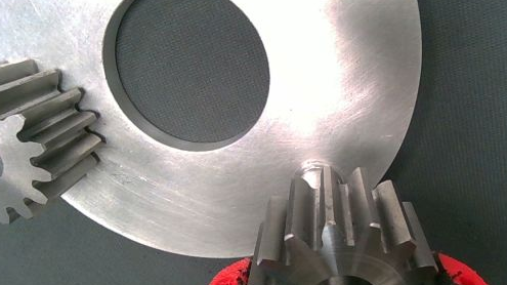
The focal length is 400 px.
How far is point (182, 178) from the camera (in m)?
0.13
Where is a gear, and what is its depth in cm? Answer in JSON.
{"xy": [35, 146], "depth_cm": 9.9}
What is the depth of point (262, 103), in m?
0.12
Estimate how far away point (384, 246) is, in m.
0.08
